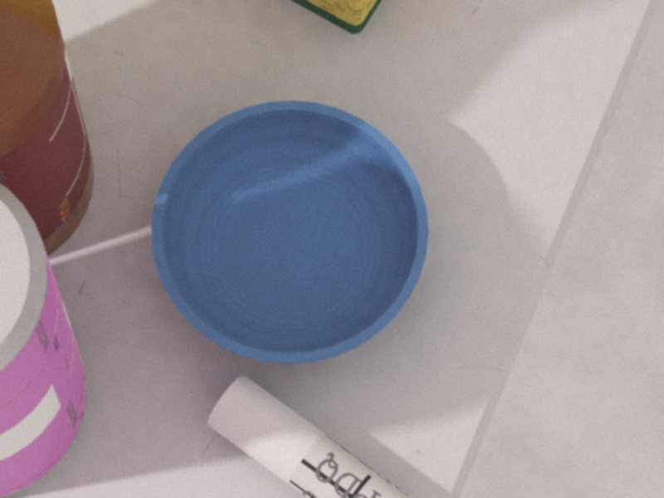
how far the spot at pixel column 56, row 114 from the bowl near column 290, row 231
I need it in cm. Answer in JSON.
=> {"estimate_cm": 10.5}
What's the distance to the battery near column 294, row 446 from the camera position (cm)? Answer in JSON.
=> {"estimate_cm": 74.7}
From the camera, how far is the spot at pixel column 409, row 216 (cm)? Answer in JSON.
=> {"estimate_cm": 77.1}
